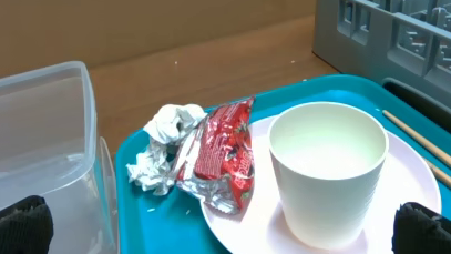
| the round white plate at column 253, row 233 forward distance from tips along the gripper's pointing direction | 127 millimetres |
| fingertips to the small white cup at column 327, row 136 | 180 millimetres |
| the round white plate at column 253, row 233 L/R of the fingertips | Right |
